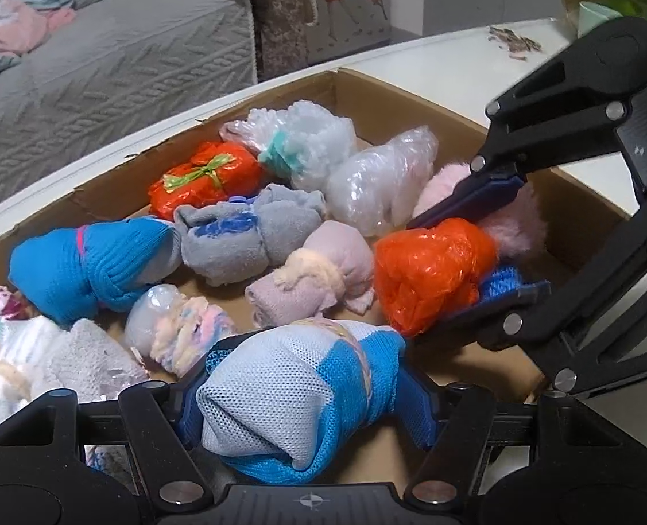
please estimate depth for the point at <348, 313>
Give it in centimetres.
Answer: 19.9 cm
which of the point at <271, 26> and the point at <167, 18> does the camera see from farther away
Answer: the point at <271, 26>
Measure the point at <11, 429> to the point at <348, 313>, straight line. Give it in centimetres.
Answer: 15.3 cm
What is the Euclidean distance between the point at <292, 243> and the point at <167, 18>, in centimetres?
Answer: 93.1 cm
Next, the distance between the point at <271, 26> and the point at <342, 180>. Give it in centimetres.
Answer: 101.0 cm
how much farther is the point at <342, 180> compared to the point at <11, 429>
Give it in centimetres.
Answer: 14.4 cm
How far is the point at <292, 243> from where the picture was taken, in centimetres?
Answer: 19.8 cm
